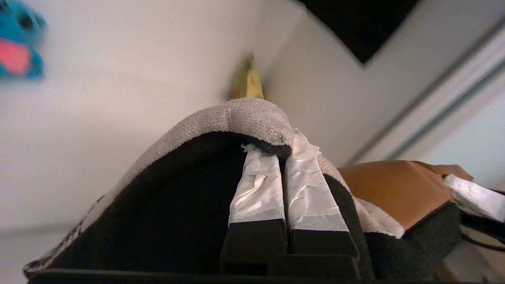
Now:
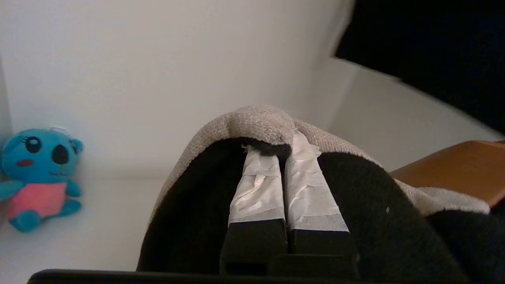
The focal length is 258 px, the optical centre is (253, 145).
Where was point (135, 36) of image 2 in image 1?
out of view
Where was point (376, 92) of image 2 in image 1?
[309, 41]
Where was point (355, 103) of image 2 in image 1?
[293, 49]
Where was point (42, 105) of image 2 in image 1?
out of view
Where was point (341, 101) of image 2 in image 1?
[283, 46]
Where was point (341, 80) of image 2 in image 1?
[286, 26]
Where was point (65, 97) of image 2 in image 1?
out of view
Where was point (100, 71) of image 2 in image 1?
out of view
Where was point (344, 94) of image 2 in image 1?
[287, 40]
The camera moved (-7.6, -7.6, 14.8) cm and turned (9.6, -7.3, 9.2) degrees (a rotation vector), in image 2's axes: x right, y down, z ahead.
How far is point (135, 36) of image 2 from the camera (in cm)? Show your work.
Match in image 1: out of view, so can't triangulate
Estimated depth ≈ 45.2 cm
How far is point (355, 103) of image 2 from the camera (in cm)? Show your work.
Match in image 1: (293, 49)
Lens distortion: small
With the camera's turn undone = (293, 49) rotated by (-9.6, 7.3, -9.2) degrees = (312, 86)
Parallax in x = 312 - 355 = -43 px
Pixels from centre = 312 - 253 = 59 px
Depth = (focal length × move right - pixels from centre × move ahead) / parallax = (258 × (-7.6) - 59 × 14.8) / (-43) = (-1960.8 - 873.2) / (-43) = -2834 / (-43) = 65.9 cm
